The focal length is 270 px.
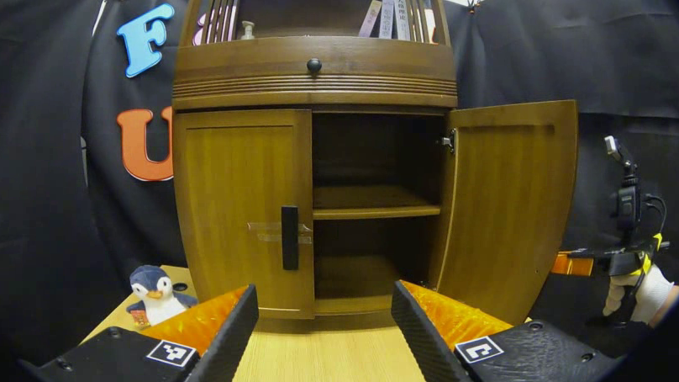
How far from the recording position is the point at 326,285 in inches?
27.38

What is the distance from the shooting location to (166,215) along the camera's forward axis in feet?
2.73

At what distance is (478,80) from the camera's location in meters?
1.01

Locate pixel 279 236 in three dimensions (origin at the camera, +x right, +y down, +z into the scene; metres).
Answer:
(-0.112, 0.099, 0.489)

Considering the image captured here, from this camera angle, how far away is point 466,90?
3.317 feet

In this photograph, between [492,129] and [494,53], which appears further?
[494,53]

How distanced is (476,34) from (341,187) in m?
1.07

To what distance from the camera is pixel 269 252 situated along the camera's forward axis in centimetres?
49.6

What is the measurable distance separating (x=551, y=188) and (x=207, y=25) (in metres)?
0.75

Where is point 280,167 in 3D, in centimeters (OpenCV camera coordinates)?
(-10.3, -4.6, 45.6)

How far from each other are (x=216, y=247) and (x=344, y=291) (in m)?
0.36

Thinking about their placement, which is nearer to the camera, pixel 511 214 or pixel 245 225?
pixel 511 214

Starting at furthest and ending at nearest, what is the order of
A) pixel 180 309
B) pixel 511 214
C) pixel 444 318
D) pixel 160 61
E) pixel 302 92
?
pixel 160 61 > pixel 180 309 > pixel 302 92 > pixel 511 214 > pixel 444 318

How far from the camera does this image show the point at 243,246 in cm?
48.6

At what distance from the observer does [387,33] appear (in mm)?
591

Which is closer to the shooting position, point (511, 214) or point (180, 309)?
point (511, 214)

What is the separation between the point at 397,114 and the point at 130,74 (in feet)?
3.09

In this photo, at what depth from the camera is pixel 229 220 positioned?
0.47m

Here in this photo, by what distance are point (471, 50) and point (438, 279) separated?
1125 millimetres

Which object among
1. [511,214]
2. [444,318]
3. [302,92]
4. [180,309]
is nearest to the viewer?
[444,318]

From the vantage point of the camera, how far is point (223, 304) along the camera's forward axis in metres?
0.12

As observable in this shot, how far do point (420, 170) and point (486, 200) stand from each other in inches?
9.73

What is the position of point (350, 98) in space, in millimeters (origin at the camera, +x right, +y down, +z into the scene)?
(19, -179, 432)
